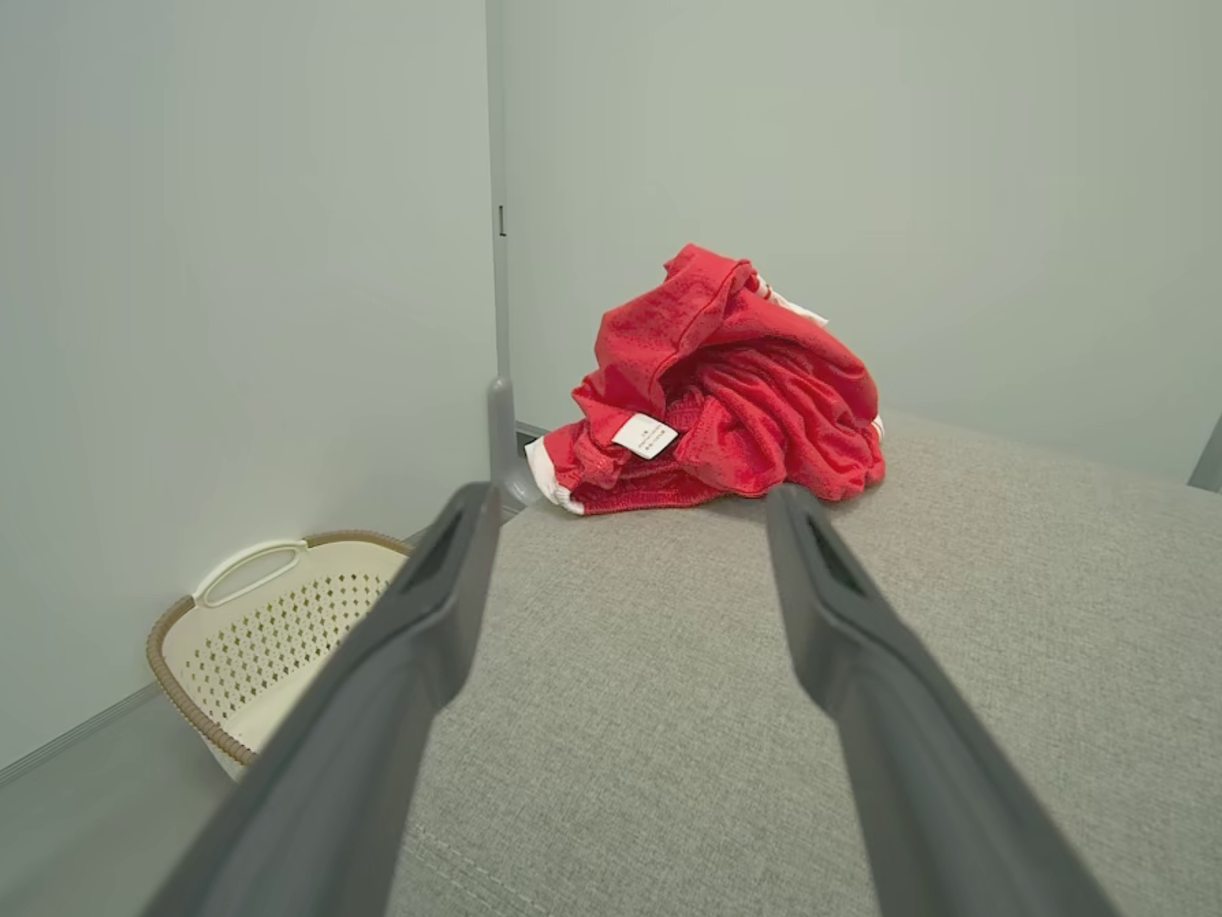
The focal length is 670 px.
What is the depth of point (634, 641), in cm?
31.5
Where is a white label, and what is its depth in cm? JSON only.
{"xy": [645, 435], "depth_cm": 39.8}
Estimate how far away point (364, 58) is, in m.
0.608
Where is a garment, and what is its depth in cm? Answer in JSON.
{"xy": [725, 364], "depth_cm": 41.9}
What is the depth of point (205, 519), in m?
0.626
